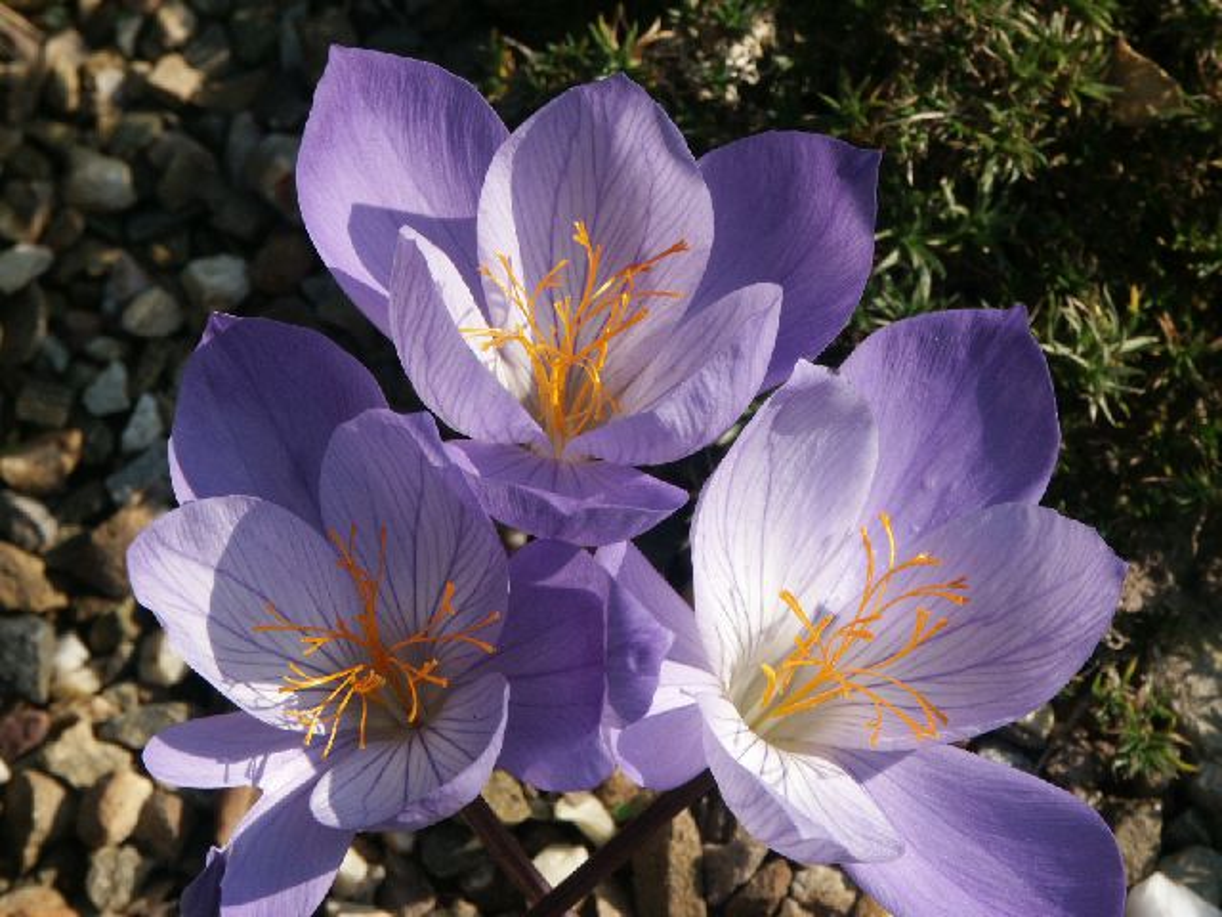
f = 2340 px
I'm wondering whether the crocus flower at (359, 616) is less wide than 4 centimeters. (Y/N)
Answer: N
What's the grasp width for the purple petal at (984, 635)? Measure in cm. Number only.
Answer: 2.2
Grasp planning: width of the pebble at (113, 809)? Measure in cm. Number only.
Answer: 0.9
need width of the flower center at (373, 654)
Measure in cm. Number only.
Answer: 2.6
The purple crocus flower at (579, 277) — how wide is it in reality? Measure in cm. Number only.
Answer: 6.2
